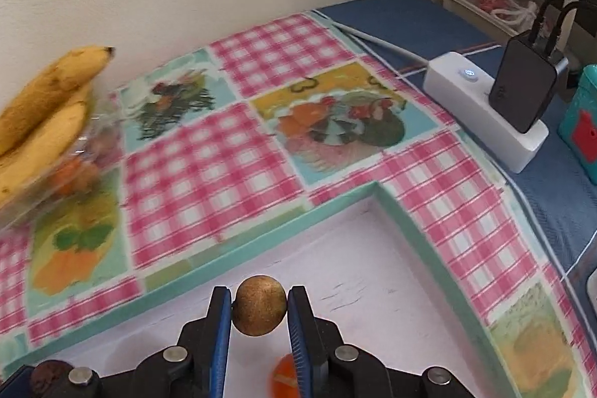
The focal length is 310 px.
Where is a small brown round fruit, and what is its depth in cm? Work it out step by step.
Location: (259, 312)
Endpoints: (259, 274), (259, 336)
Size in the image = 336 - 274 = 62 px
Physical size ~ 2.6 cm
Distance = focal length * physical size / size in the image = 310 * 2.6 / 62 = 13.0 cm
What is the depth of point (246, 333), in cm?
12.5
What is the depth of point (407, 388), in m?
0.065
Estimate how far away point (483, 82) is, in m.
0.184
